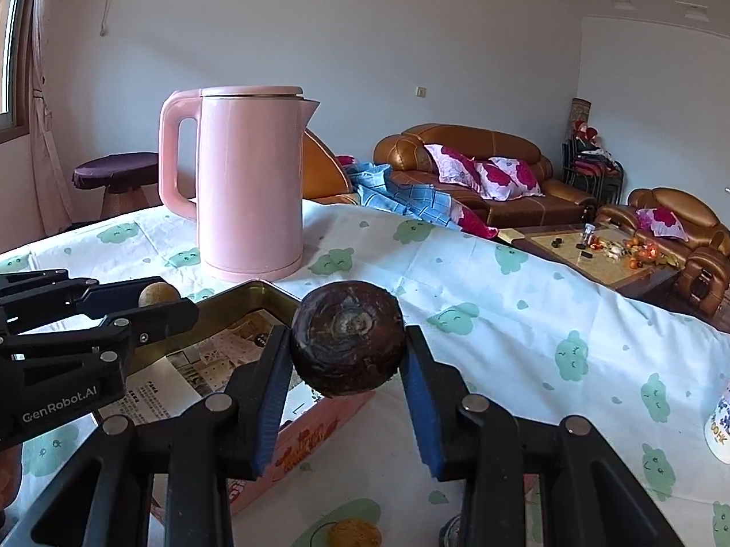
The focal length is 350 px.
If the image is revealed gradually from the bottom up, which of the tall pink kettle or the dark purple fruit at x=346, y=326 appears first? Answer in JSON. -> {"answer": "the dark purple fruit"}
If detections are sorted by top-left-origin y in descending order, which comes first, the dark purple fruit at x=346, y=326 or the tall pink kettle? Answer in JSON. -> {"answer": "the dark purple fruit"}
